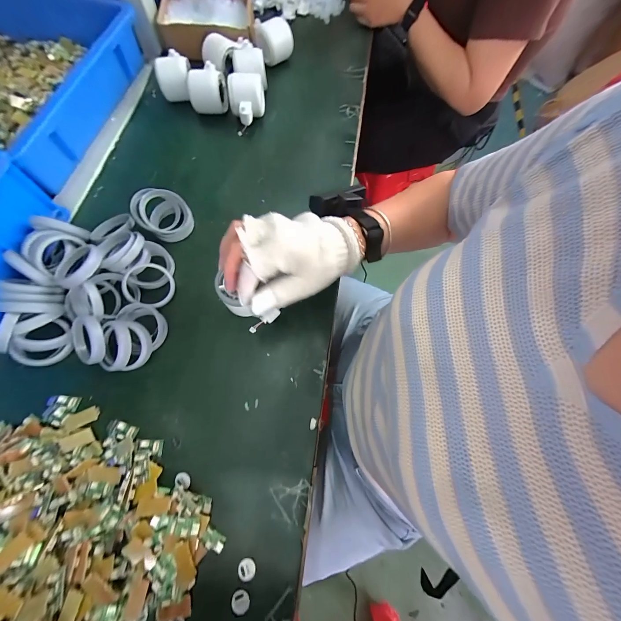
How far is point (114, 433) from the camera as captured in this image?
0.293 metres

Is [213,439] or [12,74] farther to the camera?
[12,74]

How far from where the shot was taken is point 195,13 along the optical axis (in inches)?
21.35

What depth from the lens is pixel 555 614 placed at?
139 millimetres

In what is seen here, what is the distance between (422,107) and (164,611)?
0.985m

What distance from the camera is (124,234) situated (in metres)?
0.351

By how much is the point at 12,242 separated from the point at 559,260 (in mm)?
551

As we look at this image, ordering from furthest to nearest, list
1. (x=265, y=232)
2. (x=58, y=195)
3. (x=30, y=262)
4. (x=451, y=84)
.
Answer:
(x=451, y=84)
(x=58, y=195)
(x=30, y=262)
(x=265, y=232)

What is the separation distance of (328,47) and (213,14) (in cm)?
24.8

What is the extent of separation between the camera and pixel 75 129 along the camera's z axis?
0.414 m

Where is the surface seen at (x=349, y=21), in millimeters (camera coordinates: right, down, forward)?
(91, -663, 605)

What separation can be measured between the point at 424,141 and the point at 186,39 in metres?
0.600

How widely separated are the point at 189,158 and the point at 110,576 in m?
0.549

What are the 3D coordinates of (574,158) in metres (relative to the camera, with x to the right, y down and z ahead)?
(0.174, -0.100, 0.174)

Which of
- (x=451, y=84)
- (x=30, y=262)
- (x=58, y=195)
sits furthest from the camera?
(x=451, y=84)

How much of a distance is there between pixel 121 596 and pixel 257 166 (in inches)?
21.70

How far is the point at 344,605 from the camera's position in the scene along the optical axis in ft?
2.655

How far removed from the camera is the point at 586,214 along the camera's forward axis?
15.9 centimetres

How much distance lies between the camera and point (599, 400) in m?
0.138

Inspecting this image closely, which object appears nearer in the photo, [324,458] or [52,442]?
[52,442]

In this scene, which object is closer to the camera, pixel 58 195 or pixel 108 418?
pixel 108 418

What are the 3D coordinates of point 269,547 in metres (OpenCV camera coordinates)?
(-0.042, 0.242, 0.269)

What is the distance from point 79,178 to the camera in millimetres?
426
